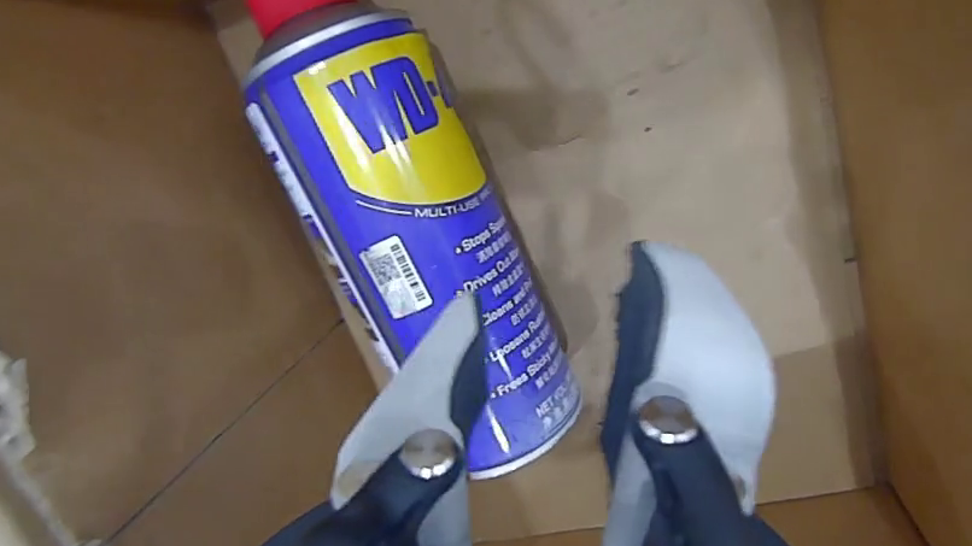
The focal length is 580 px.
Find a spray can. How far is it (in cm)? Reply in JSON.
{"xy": [349, 107], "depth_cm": 17.0}
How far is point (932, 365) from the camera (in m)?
0.18
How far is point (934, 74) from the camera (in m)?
0.13
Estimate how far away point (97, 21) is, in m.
0.17
